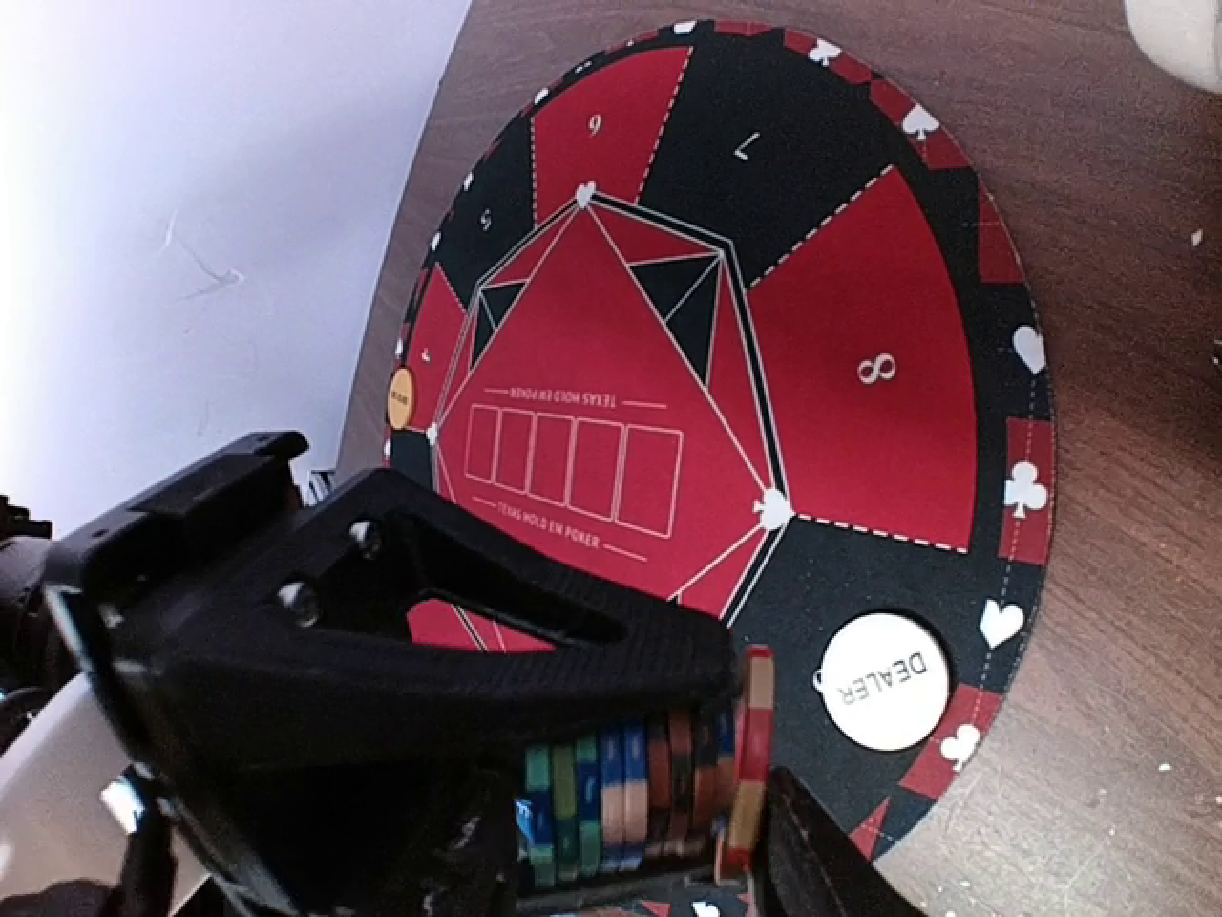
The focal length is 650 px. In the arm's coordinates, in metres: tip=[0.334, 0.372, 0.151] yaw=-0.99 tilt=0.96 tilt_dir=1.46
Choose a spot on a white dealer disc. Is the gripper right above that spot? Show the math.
White dealer disc: at (884, 677)
Where the gripper would land: (630, 801)
Gap right in the image ~ -0.022 m, ignoring height (the point only appears right of the landing spot because of the viewpoint)
Gap up in the image ~ -0.006 m, ignoring height (the point only appears above the landing spot because of the viewpoint)
Image right, in the arm's axes = (cos(yaw), sin(yaw)) = (cos(-0.99), sin(-0.99)) = (0.549, -0.836)
Image up, in the arm's axes = (-sin(yaw), cos(yaw)) = (0.836, 0.549)
Move = gap right * image right + gap up * image up = -0.022 * (0.549, -0.836) + (-0.006) * (0.836, 0.549) = (-0.017, 0.015) m
New position = tip + move = (0.334, 0.372) + (-0.017, 0.015) = (0.317, 0.387) m
Length of the move = sqrt((-0.017)**2 + 0.015**2) = 0.023 m
Lined up (within 0.02 m)? 0.023 >= 0.02, so no
